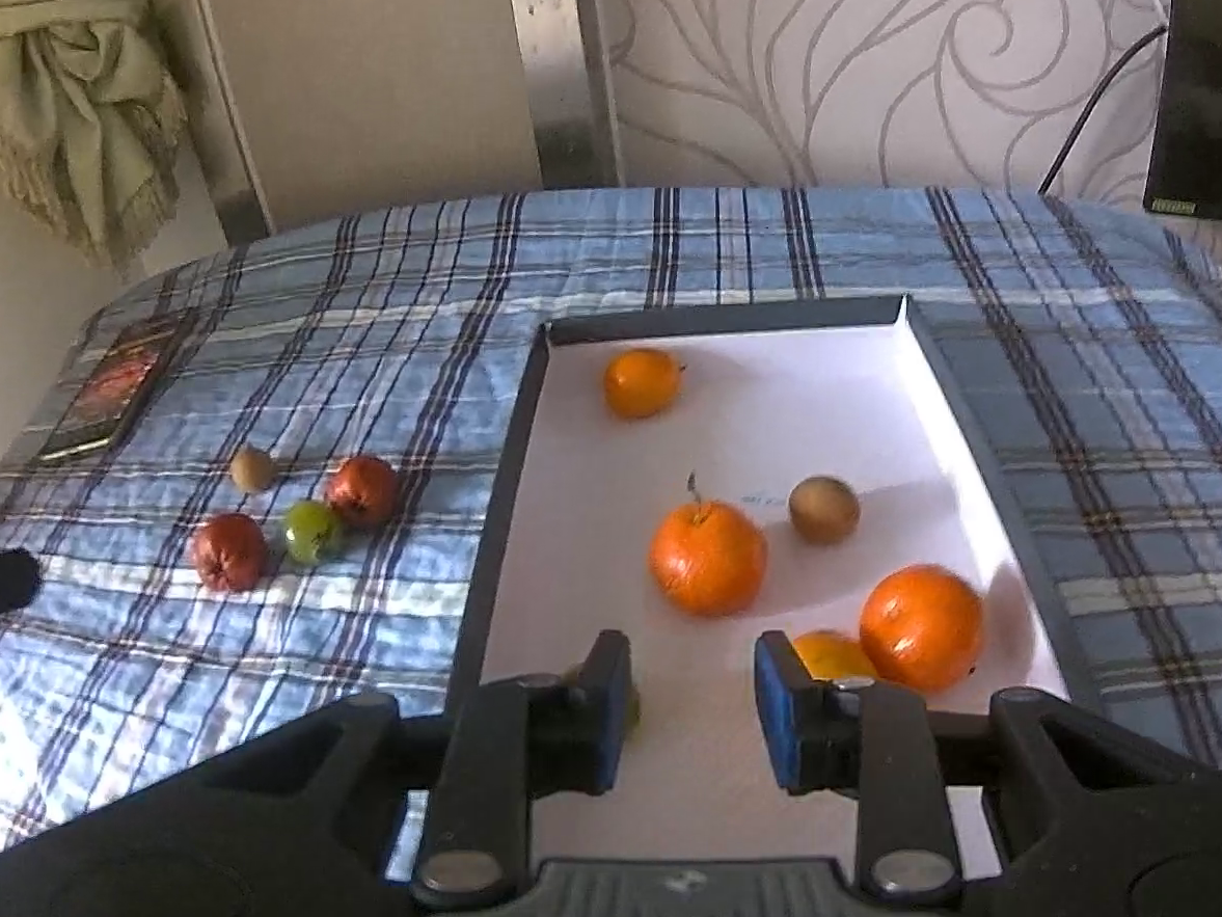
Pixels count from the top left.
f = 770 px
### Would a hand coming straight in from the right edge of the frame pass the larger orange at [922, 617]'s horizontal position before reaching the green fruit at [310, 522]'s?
yes

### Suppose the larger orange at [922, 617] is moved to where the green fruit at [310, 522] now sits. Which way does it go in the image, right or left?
left

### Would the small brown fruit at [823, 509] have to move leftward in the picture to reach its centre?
yes

